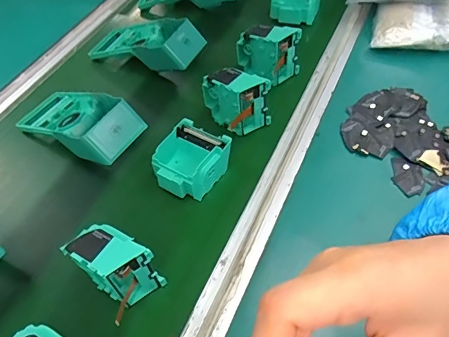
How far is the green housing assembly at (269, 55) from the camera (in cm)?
55.0
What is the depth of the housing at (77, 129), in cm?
52.6
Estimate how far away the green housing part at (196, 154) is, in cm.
46.9
